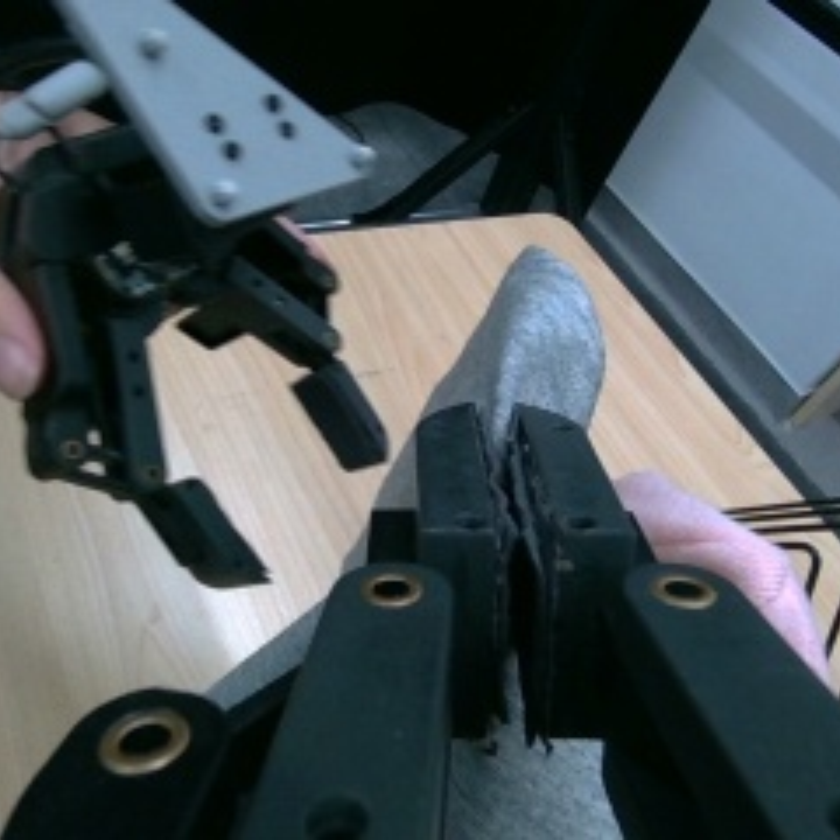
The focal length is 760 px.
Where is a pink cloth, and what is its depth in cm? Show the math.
Location: (694, 537)
Opposite edges: (621, 481), (818, 627)
Span in the image = √((818 − 621)² + (627 − 481)²) = 245 px
True span ≈ 8.5 cm
Distance from the camera = focal length × true span / span in the image = 760 × 8.5 / 245 = 26.4 cm
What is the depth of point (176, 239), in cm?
20.7
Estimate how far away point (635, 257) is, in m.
1.83
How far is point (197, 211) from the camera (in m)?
0.18
